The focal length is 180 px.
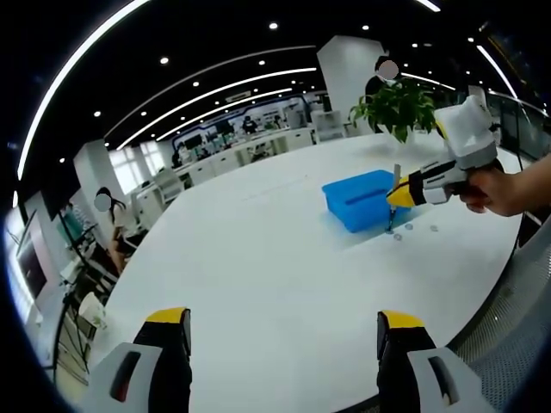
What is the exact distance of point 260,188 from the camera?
24.20 inches

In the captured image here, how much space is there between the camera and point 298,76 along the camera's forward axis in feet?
13.454

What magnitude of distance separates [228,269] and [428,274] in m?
0.319

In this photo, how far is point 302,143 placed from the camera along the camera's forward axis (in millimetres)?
2572

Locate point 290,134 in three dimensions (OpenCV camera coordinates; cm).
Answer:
(6.4, -134.6, 249.5)

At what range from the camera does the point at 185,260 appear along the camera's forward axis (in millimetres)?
367

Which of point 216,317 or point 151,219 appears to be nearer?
point 216,317

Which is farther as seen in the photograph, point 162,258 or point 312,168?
point 312,168

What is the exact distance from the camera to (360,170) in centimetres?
53.6

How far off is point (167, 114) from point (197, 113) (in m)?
1.031

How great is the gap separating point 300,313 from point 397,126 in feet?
2.313

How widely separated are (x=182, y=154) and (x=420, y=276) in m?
5.733

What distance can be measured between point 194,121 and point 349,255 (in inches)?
228.41

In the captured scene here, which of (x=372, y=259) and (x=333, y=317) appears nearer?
(x=333, y=317)

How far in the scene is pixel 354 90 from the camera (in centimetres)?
241.6

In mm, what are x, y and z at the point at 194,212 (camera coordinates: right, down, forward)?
(-341, -42, 613)

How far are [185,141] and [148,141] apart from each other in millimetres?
1406

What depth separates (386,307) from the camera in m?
0.174

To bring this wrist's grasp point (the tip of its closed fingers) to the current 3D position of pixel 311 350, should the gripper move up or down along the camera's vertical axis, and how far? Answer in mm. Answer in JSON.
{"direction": "down", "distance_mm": 76}

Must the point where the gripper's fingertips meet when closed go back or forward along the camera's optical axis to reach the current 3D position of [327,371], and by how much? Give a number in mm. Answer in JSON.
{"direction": "forward", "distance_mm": 19}

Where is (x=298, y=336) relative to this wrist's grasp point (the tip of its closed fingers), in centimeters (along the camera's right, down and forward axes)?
(1.0, 6.9, 6.2)

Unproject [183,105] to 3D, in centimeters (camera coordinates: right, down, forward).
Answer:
(-267.7, -311.1, 343.2)

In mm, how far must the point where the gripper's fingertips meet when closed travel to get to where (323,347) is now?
92

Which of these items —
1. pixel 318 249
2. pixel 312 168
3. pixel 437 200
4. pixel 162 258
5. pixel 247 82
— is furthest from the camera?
pixel 247 82

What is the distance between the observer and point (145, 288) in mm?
307

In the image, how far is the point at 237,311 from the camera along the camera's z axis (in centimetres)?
22.7

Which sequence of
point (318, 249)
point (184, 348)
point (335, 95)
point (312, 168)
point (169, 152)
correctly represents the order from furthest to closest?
point (169, 152)
point (335, 95)
point (312, 168)
point (318, 249)
point (184, 348)
